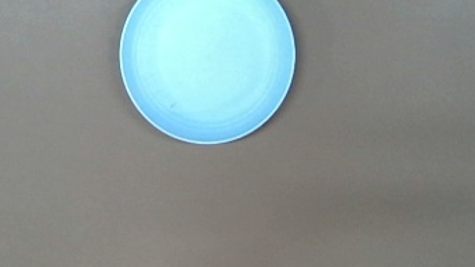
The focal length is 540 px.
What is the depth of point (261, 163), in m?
0.642
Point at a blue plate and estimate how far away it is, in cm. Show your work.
Location: (209, 54)
Endpoints: (119, 55), (296, 55)
Span in the image = 296 - 119 = 177 px
Real span ≈ 19.9 cm
Depth = focal length * real span / span in the image = 540 * 19.9 / 177 = 60.7 cm
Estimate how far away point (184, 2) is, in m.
0.605
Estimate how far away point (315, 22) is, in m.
0.606
